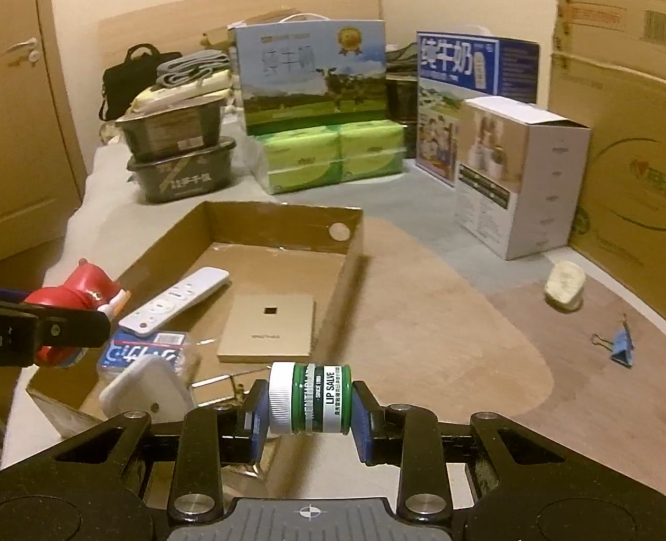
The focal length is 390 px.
Depth reading at the surface at column 365, row 405? Report lengths in mm. Spell it out.

one hundred seven millimetres

farther from camera: the surface at column 190, row 284 than the surface at column 421, row 257? Return a boolean.

false

depth of the surface at column 403, row 335
Report lengths in mm. Spell it out.

three hundred seventy-two millimetres

At what distance from the camera does the surface at column 278, row 247 appear? Report lengths in mm. Spell it out.

five hundred three millimetres

What's the distance from my viewpoint to the surface at column 49, row 300? Report lengths in mm. Spell it out.

one hundred sixty-two millimetres

Tell me the distance from the camera to the surface at column 124, row 69. Report lengths in mm. Spell it out.

one thousand two hundred ninety-two millimetres

